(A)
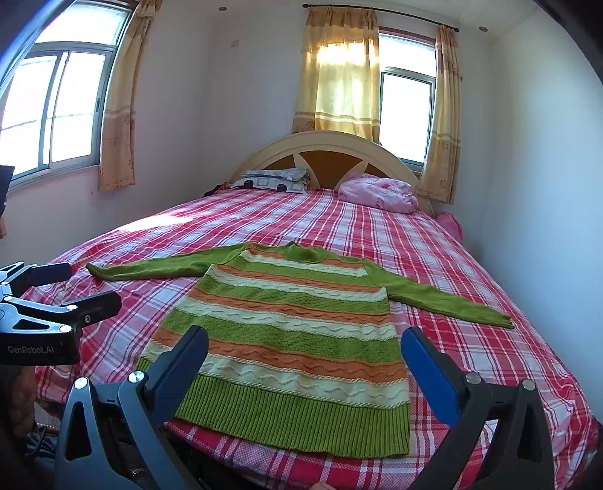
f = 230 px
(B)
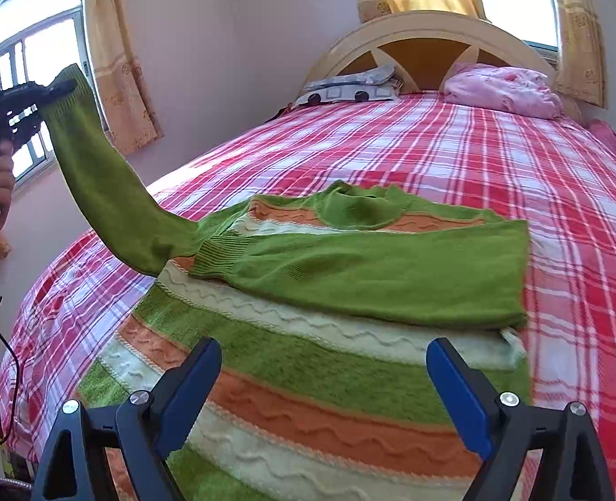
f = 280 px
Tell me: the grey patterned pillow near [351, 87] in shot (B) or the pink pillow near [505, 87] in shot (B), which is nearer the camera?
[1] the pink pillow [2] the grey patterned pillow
1

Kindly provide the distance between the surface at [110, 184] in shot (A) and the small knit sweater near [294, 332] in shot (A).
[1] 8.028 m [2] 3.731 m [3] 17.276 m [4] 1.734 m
4

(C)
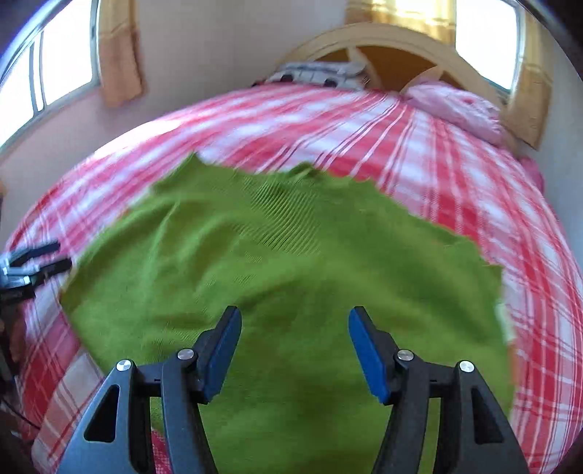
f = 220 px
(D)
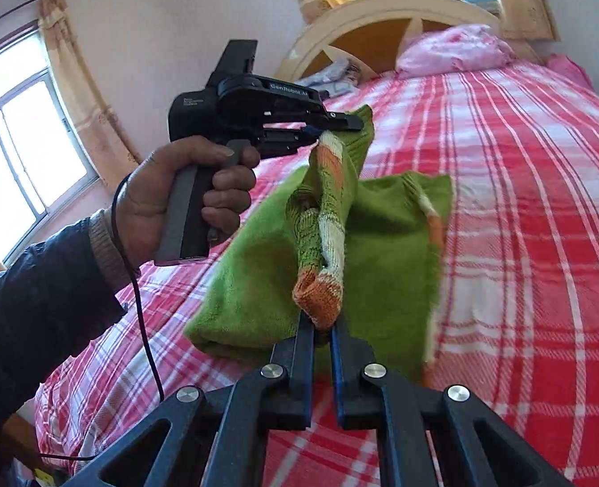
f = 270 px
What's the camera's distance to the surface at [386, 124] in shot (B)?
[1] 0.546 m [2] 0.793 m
2

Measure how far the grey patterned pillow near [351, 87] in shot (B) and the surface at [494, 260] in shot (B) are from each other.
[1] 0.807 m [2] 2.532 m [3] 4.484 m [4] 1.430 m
4

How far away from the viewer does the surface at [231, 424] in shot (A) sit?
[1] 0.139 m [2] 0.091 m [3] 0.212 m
3

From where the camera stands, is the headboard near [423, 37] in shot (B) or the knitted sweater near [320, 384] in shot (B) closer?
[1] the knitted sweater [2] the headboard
1

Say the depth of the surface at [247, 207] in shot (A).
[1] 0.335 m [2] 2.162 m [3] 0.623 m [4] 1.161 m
4

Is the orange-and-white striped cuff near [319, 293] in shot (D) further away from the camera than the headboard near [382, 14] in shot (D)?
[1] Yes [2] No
2

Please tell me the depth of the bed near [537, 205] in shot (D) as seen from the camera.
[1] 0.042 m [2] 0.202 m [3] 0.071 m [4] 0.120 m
2

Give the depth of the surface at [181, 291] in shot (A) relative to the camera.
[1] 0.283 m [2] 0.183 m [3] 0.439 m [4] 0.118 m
3

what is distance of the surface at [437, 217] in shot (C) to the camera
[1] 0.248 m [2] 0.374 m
1

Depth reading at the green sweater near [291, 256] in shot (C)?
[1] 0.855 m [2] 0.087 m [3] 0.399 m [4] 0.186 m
4

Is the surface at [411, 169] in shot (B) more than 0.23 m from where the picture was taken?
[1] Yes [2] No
1

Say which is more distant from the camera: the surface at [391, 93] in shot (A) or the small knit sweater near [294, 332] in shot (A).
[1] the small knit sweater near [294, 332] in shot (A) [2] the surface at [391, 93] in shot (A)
2

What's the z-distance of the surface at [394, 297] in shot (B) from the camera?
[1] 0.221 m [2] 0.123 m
1

